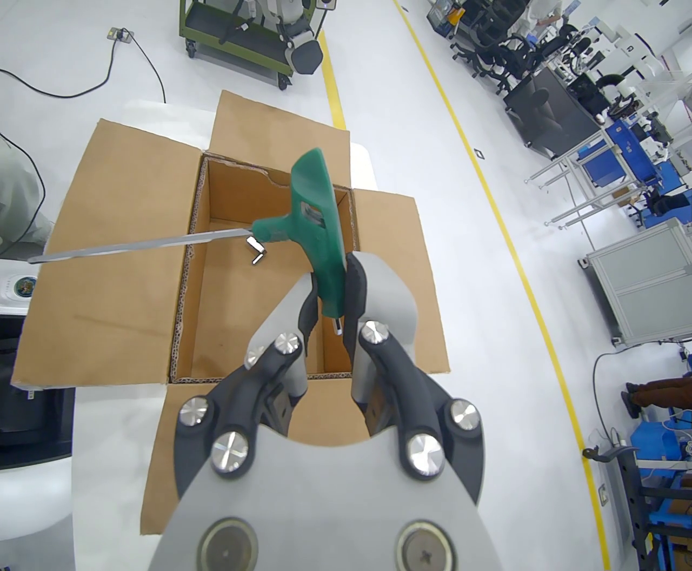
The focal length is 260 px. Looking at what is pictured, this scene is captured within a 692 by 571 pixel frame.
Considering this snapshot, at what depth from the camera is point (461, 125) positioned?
7.786 feet

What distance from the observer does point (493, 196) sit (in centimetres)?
213.0

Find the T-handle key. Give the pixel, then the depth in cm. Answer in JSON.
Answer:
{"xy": [315, 216], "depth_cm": 11.0}

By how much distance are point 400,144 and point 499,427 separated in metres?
1.888

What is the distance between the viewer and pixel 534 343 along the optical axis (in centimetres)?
169.0

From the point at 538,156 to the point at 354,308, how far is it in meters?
4.054

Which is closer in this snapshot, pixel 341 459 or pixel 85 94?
pixel 341 459

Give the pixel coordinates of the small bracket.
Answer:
[258, 249]

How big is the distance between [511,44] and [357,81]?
2735 millimetres

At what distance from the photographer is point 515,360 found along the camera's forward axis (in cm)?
155.0

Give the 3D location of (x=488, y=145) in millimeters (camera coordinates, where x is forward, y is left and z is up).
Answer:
(2455, -1482, 1279)

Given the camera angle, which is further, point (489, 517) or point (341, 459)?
point (489, 517)

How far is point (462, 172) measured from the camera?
6.755 feet

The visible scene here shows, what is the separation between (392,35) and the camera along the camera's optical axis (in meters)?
2.509

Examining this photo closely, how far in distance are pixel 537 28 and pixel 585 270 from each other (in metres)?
3.238

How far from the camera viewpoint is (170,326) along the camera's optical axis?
0.264m

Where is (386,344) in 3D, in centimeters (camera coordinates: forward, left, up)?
(8.2, -1.5, -2.2)

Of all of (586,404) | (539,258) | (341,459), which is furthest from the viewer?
(539,258)

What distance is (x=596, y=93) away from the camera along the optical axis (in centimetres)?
250.2
